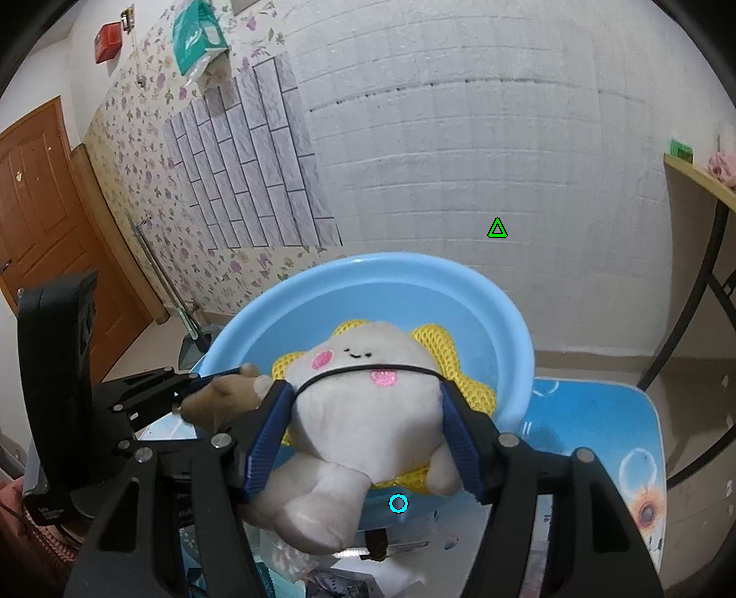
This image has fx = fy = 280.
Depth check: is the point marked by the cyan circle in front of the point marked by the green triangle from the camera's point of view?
yes

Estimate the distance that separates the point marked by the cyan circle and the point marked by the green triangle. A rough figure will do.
654 millimeters

